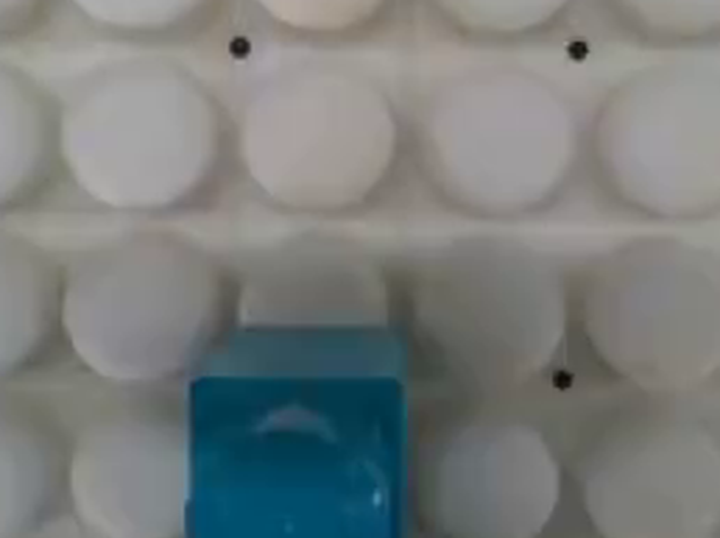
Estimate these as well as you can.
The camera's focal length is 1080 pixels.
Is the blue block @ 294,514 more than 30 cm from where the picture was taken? no
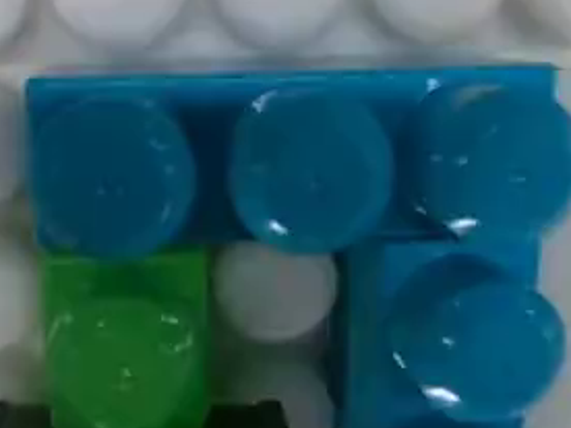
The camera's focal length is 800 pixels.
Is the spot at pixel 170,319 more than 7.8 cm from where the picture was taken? yes
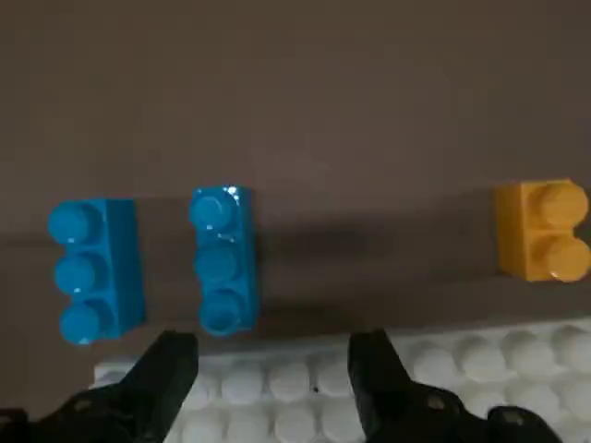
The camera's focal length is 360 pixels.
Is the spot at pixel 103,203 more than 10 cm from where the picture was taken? yes
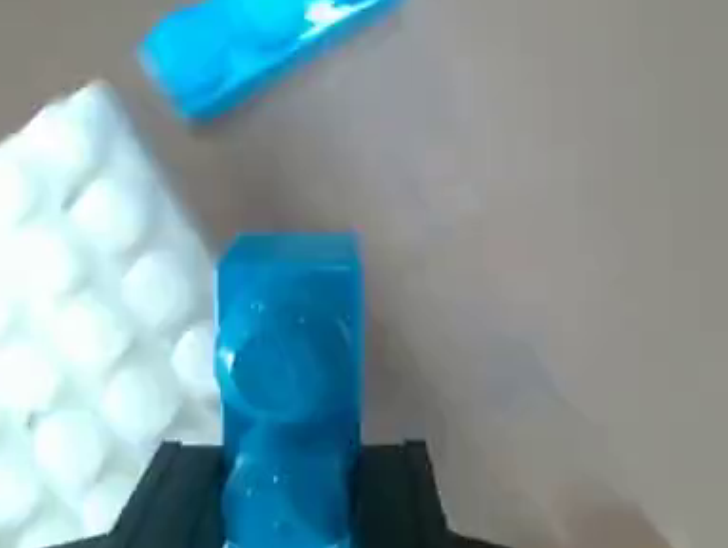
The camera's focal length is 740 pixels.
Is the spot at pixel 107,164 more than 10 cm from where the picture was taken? yes
